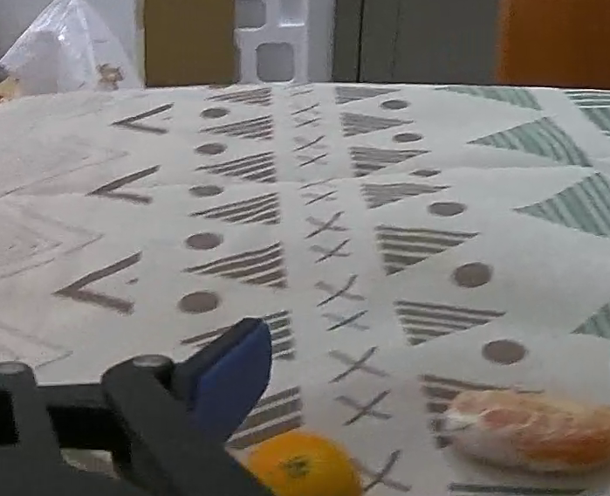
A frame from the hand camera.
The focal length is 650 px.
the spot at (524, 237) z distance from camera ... 31.5 centimeters.
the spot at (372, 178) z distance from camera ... 37.2 centimeters.
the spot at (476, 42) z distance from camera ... 165.3 centimeters.
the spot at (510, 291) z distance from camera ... 29.1 centimeters.
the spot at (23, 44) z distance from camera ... 145.4 centimeters.
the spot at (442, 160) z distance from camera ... 38.6 centimeters.
